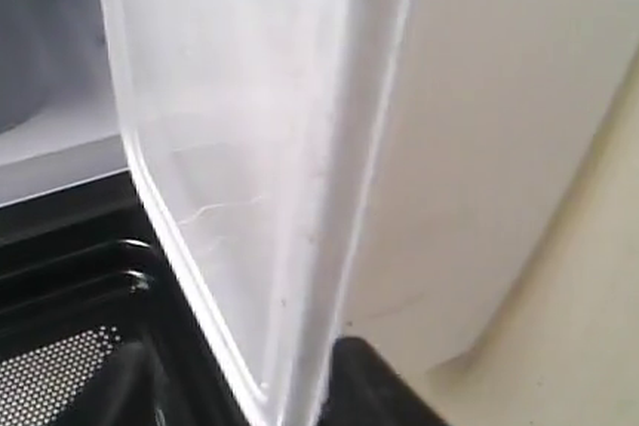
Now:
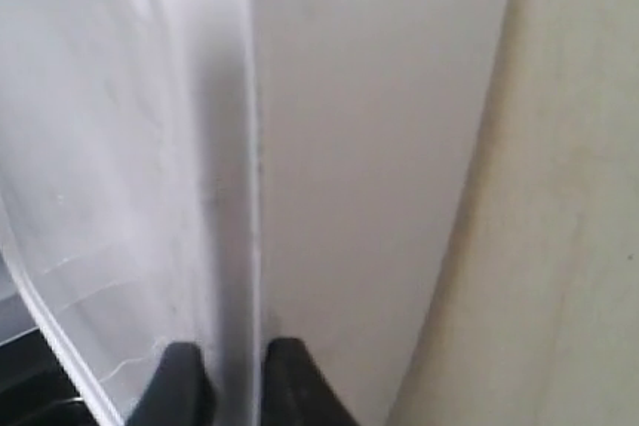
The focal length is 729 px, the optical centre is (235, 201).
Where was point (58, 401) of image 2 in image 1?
[111, 244]
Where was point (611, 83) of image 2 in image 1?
out of view
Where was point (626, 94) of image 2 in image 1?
out of view
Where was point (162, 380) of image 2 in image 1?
on the gripper
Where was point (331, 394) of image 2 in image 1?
on the gripper
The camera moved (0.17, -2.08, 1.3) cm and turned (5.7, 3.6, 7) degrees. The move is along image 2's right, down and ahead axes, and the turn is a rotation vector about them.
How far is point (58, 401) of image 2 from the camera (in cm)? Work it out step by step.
Same point in image 1: (111, 244)
Lens distortion: small
With the camera's turn undone = (111, 244) rotated by (-5.7, -3.6, -7) degrees = (72, 336)
Parallax in y = 336 - 401 = -65 px
Pixels from centre = 336 - 201 = 135 px
Depth = (focal length * move down - pixels from centre * move ahead) / parallax = (729 * (-2.08) - 135 * 1.3) / (-65) = (-1516.32 - 175.5) / (-65) = -1691.82 / (-65) = 26.0 cm
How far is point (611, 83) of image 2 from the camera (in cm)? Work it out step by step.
Same point in image 1: out of view, so can't triangulate
Estimated depth: about 10.6 cm
